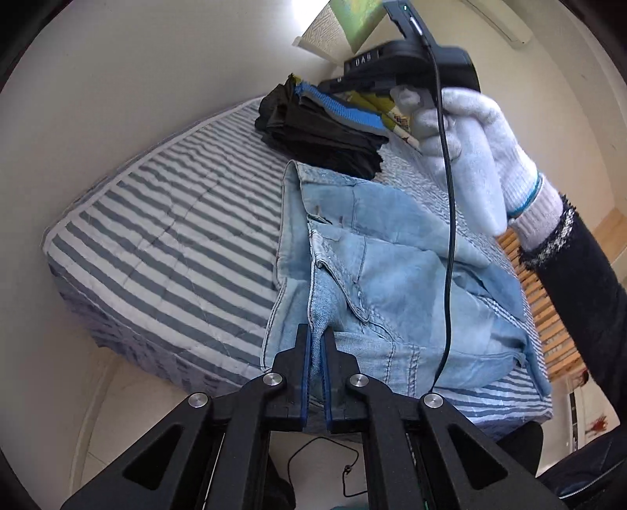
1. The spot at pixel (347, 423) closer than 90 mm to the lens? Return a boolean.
True
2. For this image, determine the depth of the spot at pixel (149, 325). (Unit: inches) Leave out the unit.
6.6
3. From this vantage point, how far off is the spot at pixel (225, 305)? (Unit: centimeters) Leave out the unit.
21.9
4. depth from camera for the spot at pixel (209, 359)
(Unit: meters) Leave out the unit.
0.181
